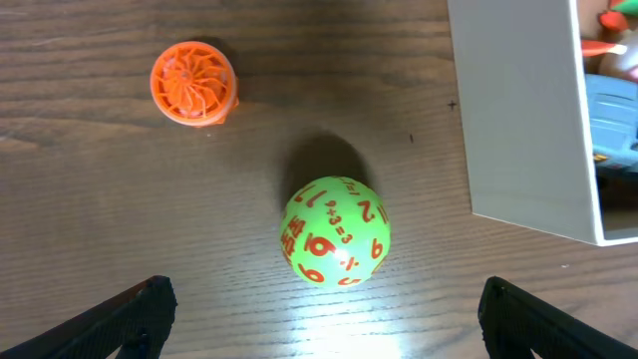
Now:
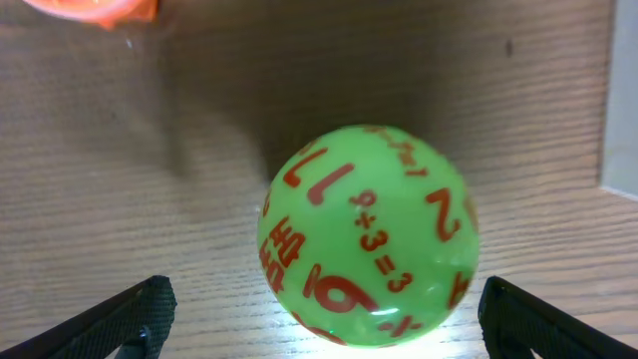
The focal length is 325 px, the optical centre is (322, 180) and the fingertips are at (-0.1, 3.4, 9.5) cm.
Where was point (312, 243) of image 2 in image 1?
[308, 223]
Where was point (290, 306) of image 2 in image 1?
[297, 260]
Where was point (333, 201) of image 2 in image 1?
[317, 205]
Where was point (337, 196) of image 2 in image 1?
[319, 203]
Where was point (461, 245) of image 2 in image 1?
[375, 225]
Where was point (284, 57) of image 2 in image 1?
[292, 142]
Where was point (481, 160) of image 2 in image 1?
[403, 198]
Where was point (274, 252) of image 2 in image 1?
[290, 233]
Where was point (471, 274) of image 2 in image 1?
[383, 242]
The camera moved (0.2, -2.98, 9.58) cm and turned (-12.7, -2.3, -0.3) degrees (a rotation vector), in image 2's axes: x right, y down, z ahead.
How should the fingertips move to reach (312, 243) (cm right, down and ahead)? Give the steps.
Match in image 1: (308, 223)
Lens distortion: small
Without the rotation = (308, 223) rotated by (12.7, 2.3, 0.3) degrees = (321, 151)
Parallax in y = 151 - 243 = -92 px
Pixels from centre = 151 - 180 = -29 px
Depth = (focal length · move down - pixels from centre · move ahead) / parallax = (325 · (-2.98) - (-29) · 9.58) / (-92) = (-968.5 - (-277.82)) / (-92) = -690.68 / (-92) = 7.5 cm
Right of the camera = (x - centre x) · depth / focal length = (312 - 322) · 7.5 / 325 = -0.2 cm
Down from the camera = (y - centre y) · depth / focal length = (243 - 180) · 7.5 / 325 = 1.5 cm
From the fingertips = (right, down, depth) - fingertips = (-0.2, 1.5, 7.5) - (-0.1, 3.4, 9.5) = (-0.1, -1.9, -2.0) cm
Would the fingertips close on that exact spot? no
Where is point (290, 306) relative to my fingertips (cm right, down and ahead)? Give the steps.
Match in image 1: (297, 260)
Lens distortion: small
Without the rotation = (297, 260) rotated by (12.7, 2.3, 0.3) degrees = (310, 186)
Parallax in y = 186 - 306 = -120 px
Pixels from centre = 186 - 180 = 6 px
Depth = (focal length · move down - pixels from centre · move ahead) / parallax = (325 · (-2.98) - 6 · 9.58) / (-120) = (-968.5 - 57.48) / (-120) = -1025.98 / (-120) = 8.5 cm
Right of the camera = (x - centre x) · depth / focal length = (290 - 322) · 8.5 / 325 = -0.8 cm
Down from the camera = (y - centre y) · depth / focal length = (306 - 180) · 8.5 / 325 = 3.3 cm
From the fingertips = (right, down, depth) - fingertips = (-0.8, 3.3, 8.5) - (-0.1, 3.4, 9.5) = (-0.7, -0.1, -1.0) cm
Would the fingertips close on that exact spot? yes
